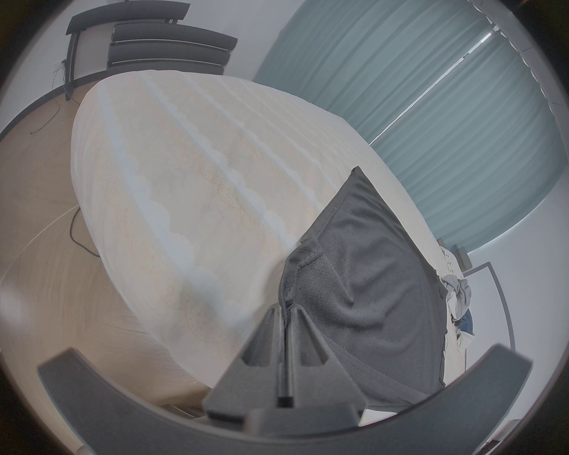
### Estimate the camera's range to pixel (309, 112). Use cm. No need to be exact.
47 centimetres.

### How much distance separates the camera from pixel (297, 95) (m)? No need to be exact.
I'd say 1.39 metres.

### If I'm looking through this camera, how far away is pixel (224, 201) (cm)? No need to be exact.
I'd say 12 centimetres.

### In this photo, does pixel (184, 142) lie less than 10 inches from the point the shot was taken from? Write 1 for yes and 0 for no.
1

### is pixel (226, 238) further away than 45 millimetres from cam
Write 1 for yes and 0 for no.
1

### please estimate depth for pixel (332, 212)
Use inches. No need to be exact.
Around 8 inches.

